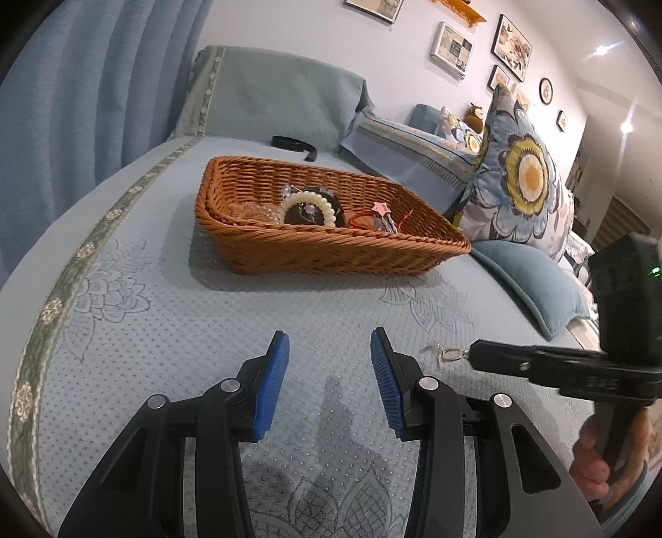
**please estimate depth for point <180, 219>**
The picture puts point <180, 219> at a depth of 25.4 cm.

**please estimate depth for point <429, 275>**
The picture puts point <429, 275> at a depth of 31.1 cm.

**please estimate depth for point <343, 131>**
The picture puts point <343, 131> at a depth of 103.3 cm.

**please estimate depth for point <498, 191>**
The picture puts point <498, 191> at a depth of 41.6 cm.

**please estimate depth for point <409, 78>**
The picture puts point <409, 78> at a depth of 109.2 cm.

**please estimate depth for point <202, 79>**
The picture puts point <202, 79> at a depth of 72.4 cm.

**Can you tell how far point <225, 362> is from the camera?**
Looking through the camera, point <225, 362> is about 14.1 cm away.

